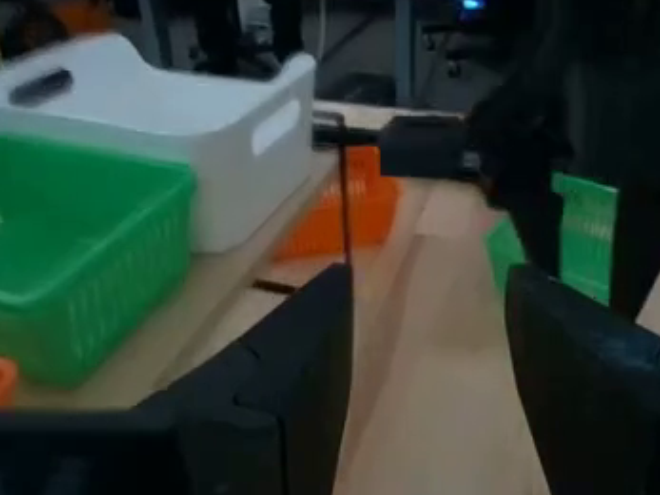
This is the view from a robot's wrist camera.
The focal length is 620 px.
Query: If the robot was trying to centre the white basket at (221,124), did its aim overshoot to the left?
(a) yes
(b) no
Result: (b)
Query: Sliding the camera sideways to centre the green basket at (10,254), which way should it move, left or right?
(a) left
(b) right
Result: (a)
